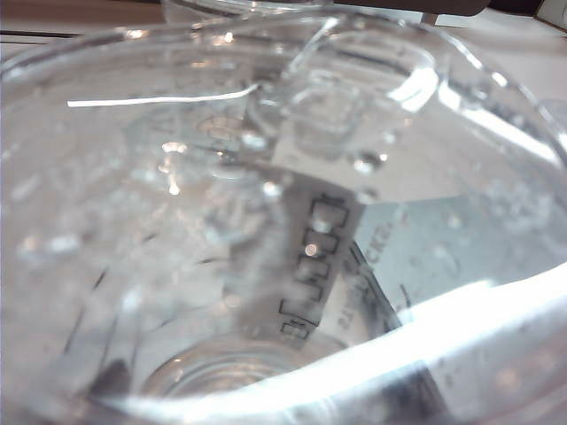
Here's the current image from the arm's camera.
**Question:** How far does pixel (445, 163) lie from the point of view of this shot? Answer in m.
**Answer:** Approximately 0.33 meters.

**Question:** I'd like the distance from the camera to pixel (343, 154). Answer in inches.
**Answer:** Approximately 12 inches.

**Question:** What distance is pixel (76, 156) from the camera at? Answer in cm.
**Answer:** Approximately 26 centimeters.

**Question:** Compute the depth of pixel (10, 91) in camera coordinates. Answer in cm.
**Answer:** Approximately 30 centimeters.

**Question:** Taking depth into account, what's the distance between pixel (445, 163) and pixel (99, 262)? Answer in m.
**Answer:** Approximately 0.27 meters.

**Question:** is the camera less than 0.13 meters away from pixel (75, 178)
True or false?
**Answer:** False.

